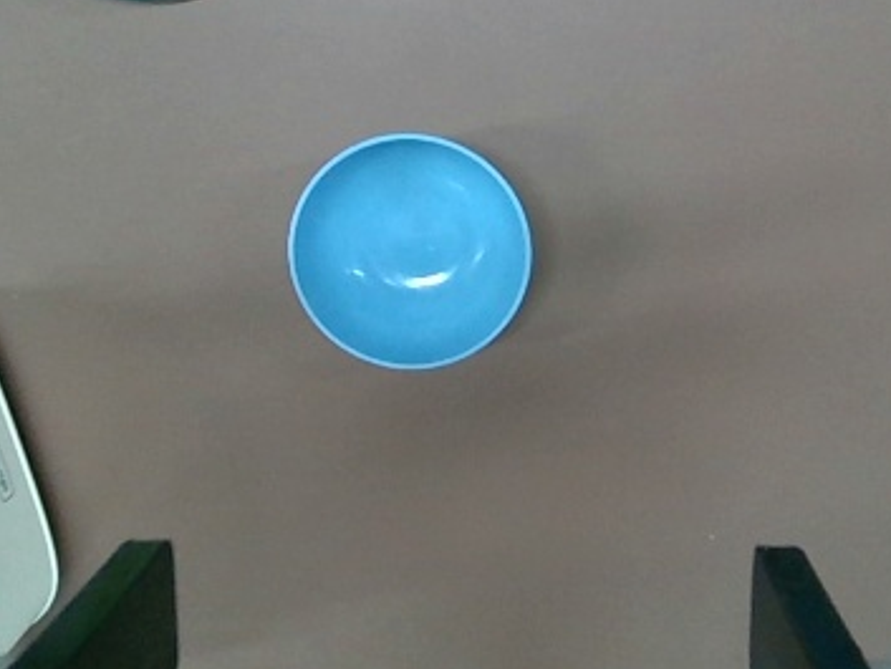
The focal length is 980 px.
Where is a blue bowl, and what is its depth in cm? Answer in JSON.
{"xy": [407, 243], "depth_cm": 59.1}
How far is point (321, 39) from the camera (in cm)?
58.0
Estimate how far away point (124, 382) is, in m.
0.612
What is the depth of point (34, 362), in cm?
60.8
